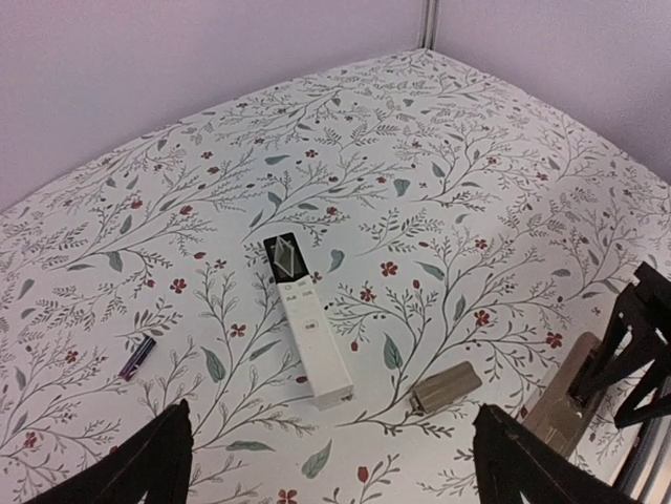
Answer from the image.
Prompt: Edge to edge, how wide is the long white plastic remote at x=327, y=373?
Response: Just about 0.028 m.

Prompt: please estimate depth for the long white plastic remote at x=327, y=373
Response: 0.236 m.

